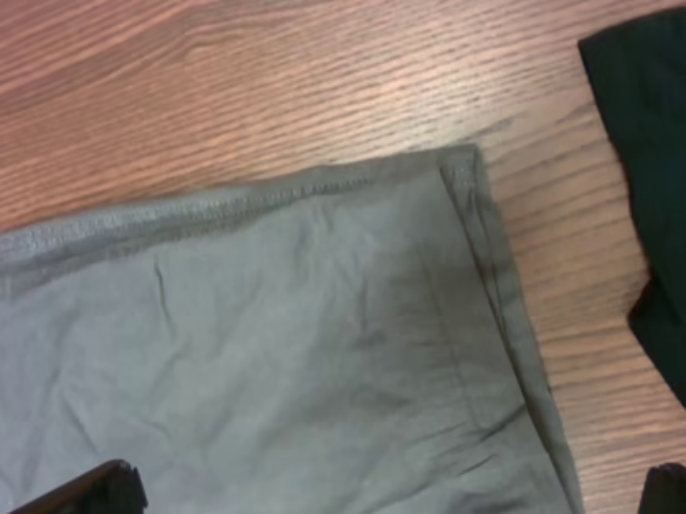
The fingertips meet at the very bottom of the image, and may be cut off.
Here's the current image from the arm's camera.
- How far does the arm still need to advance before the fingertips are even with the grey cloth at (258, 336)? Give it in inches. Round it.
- about 8 in
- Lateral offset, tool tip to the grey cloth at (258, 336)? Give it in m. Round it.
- 0.08 m to the left
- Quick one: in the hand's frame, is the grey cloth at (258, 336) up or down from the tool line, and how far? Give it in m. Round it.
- 0.09 m down
